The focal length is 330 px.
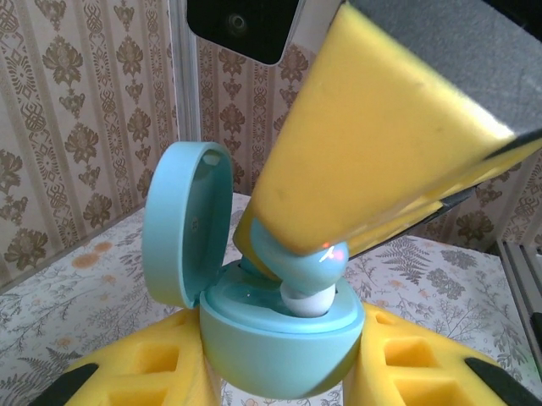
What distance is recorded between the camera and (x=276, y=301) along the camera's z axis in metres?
0.070

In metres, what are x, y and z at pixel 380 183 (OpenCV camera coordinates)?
(0.017, -0.003, 0.051)

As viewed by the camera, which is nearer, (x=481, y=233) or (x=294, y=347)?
(x=294, y=347)

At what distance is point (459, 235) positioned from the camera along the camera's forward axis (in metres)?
0.690

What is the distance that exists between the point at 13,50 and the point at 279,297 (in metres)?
0.573

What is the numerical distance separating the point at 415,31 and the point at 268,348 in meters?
0.060

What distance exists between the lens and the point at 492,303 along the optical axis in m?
0.505

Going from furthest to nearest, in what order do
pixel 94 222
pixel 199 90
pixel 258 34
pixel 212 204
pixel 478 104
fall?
pixel 199 90
pixel 94 222
pixel 258 34
pixel 212 204
pixel 478 104

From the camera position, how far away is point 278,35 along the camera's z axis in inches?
4.96

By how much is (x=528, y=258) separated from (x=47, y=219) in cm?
86.6

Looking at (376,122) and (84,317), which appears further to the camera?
(84,317)

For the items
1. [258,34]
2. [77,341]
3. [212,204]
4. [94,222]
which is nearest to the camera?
[212,204]

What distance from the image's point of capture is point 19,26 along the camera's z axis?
45.3 centimetres

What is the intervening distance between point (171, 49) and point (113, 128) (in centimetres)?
23.4

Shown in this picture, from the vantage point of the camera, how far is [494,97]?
0.050 metres

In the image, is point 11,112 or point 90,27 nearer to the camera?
point 11,112

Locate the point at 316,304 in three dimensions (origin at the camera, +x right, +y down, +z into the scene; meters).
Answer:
(0.008, 0.020, 0.066)

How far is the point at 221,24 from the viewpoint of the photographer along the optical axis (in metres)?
0.129

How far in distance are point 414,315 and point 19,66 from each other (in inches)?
26.34

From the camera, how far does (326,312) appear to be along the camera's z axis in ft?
0.226

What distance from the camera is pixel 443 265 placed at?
0.585 meters

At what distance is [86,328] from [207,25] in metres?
0.434

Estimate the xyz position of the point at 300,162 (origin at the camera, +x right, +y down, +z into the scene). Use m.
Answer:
(0.004, -0.007, 0.055)
